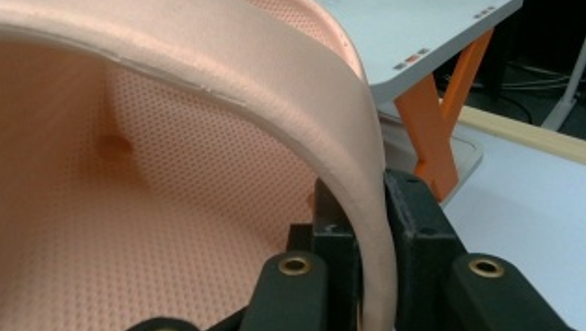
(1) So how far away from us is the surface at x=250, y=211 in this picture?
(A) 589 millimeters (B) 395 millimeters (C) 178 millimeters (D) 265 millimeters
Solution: C
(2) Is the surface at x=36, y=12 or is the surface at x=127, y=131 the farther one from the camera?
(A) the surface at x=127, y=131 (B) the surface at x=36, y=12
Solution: A
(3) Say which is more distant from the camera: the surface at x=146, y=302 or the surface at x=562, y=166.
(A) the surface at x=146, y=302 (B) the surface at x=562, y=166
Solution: B
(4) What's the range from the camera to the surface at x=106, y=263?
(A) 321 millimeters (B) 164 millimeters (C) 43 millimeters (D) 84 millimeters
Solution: B
